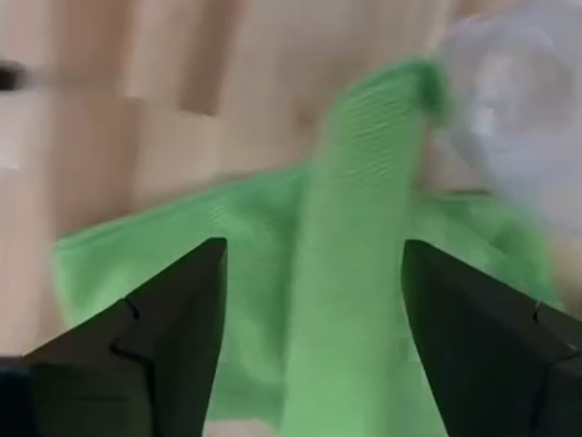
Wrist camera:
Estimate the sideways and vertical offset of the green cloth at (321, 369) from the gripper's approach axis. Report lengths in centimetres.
0.8 centimeters right and 9.3 centimeters down

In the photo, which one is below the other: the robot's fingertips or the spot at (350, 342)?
the spot at (350, 342)

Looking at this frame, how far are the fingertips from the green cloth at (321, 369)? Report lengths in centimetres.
11.8 centimeters

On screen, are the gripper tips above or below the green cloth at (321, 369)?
above

